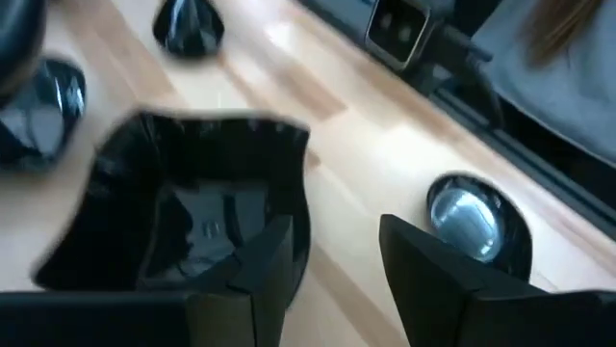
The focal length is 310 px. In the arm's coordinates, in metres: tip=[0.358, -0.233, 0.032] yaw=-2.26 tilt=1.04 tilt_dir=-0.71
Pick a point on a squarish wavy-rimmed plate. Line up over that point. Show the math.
Squarish wavy-rimmed plate: at (183, 212)
Spot straight below the gripper: (330, 275)
Error right in the image ≈ -0.070 m
Error up in the image ≈ 0.027 m
Image right, in the arm's axes = (cos(yaw), sin(yaw)) = (cos(-2.26), sin(-2.26)) = (-0.636, -0.772)
Image up, in the arm's axes = (-sin(yaw), cos(yaw)) = (0.772, -0.636)
Move = error right × image right + error up × image up = -0.070 × (-0.636, -0.772) + 0.027 × (0.772, -0.636) = (0.065, 0.037) m
New position = tip + move = (0.358, -0.233) + (0.065, 0.037) = (0.423, -0.196) m
Distance to move = √(0.065² + 0.037²) = 0.075 m
Lined up before moving (within 0.02 m)? 0.075 ≥ 0.02, so no
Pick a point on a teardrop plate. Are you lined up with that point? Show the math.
Teardrop plate: at (477, 217)
Spot straight below the gripper: (330, 275)
Error right in the image ≈ 0.074 m
Error up in the image ≈ 0.027 m
Image right, in the arm's axes = (cos(yaw), sin(yaw)) = (cos(-2.26), sin(-2.26)) = (-0.636, -0.772)
Image up, in the arm's axes = (-sin(yaw), cos(yaw)) = (0.772, -0.636)
Move = error right × image right + error up × image up = 0.074 × (-0.636, -0.772) + 0.027 × (0.772, -0.636) = (-0.026, -0.074) m
New position = tip + move = (0.358, -0.233) + (-0.026, -0.074) = (0.332, -0.307) m
Distance to move = √((-0.026)² + (-0.074)²) = 0.078 m
Lined up (within 0.02 m)? 0.078 ≥ 0.02, so no
